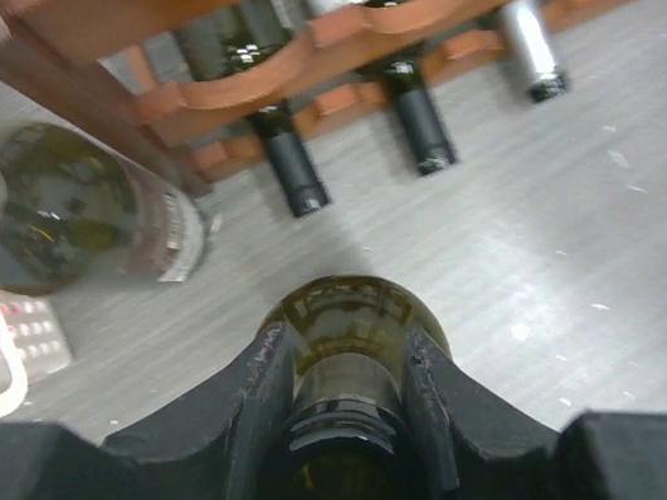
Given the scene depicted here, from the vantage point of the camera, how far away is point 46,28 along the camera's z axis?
0.539 feet

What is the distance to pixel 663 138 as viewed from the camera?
0.42 meters

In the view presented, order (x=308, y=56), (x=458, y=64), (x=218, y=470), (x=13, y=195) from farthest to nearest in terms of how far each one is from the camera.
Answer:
(x=458, y=64)
(x=308, y=56)
(x=13, y=195)
(x=218, y=470)

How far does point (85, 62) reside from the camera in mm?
188

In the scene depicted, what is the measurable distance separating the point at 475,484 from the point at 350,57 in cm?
26.0

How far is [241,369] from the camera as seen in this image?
10.7 centimetres

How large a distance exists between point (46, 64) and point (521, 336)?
0.35 metres

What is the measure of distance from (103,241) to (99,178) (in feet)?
0.08

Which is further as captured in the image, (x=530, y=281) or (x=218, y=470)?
(x=530, y=281)

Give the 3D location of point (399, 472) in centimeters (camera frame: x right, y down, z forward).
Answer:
(1.2, 4.0, 9.7)

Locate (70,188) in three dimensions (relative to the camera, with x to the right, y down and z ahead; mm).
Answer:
(-101, -23, 216)

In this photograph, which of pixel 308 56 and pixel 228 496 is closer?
pixel 228 496

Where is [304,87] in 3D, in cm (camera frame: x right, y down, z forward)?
(-1.5, -8.6, 29.6)

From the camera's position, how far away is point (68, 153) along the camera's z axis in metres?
0.22

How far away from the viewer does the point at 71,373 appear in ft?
1.33

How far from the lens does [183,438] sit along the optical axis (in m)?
0.07

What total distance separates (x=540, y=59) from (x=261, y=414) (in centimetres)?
35.2

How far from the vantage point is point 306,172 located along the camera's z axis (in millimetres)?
373

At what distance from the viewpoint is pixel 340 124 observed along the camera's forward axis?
0.40m

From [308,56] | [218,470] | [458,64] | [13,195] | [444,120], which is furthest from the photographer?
[444,120]

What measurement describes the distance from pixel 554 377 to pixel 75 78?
0.37m

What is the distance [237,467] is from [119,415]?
1.185 ft

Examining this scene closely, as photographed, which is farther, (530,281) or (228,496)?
(530,281)
